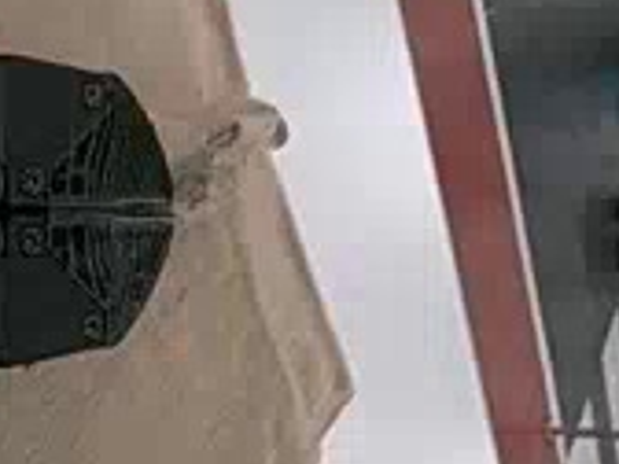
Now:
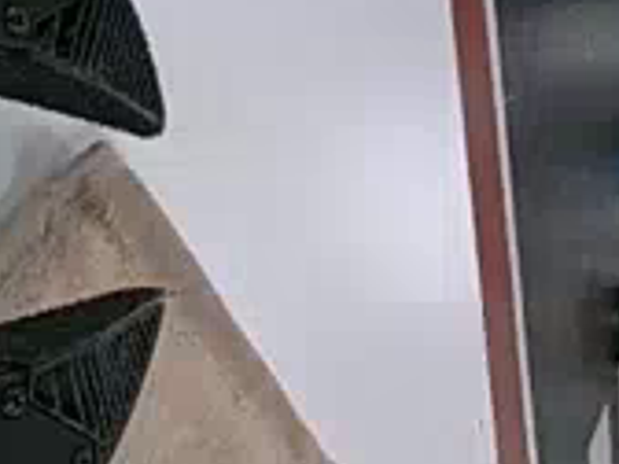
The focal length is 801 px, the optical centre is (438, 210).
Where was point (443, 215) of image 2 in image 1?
[379, 49]
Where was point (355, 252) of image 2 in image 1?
[290, 69]
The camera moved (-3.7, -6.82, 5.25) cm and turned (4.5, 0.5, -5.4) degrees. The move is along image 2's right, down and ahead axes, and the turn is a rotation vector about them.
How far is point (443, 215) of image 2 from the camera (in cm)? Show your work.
In image 1: (379, 49)
Lens distortion: small
With the camera's turn undone = (379, 49) rotated by (-4.5, -0.5, 5.4) degrees = (385, 108)
Disparity in y = 108 − 215 = -107 px
Pixels from centre = 108 − 210 = -102 px
Depth = (focal length × move down − pixels from centre × move ahead) / disparity = (801 × (-6.82) − (-102) × 5.25) / (-107) = (-5462.82 − (-535.5)) / (-107) = -4927.32 / (-107) = 46.0 cm
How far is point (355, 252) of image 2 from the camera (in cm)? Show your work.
In image 1: (290, 69)
Lens distortion: small
With the camera's turn undone = (290, 69) rotated by (-4.5, -0.5, 5.4) degrees = (295, 119)
Disparity in y = 119 − 252 = -133 px
Pixels from centre = 119 − 210 = -91 px
Depth = (focal length × move down − pixels from centre × move ahead) / disparity = (801 × (-6.82) − (-91) × 5.25) / (-133) = (-5462.82 − (-477.75)) / (-133) = -4985.07 / (-133) = 37.5 cm
